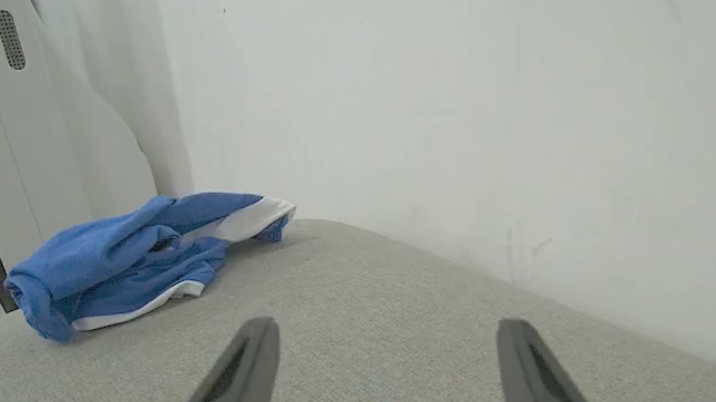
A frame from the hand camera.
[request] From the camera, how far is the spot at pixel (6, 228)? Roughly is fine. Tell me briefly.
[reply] About 97 centimetres.
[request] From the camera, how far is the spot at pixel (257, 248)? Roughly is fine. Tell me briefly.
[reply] About 56 centimetres.
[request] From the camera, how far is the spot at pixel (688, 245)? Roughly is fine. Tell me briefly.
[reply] About 44 centimetres.
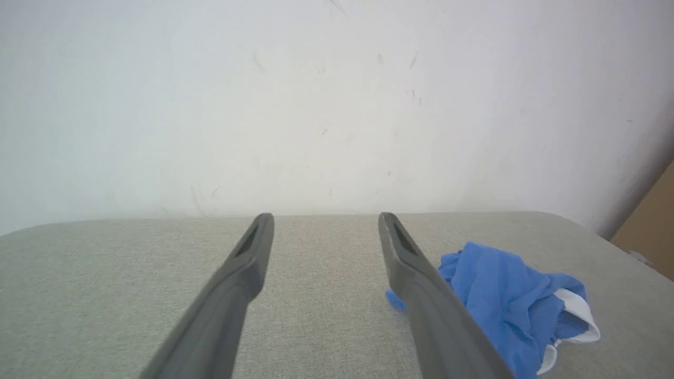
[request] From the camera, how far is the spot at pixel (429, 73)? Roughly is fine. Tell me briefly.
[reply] About 46 centimetres.
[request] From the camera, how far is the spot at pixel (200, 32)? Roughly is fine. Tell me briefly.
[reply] About 36 centimetres.
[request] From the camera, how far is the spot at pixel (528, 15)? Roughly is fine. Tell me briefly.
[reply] About 44 centimetres.
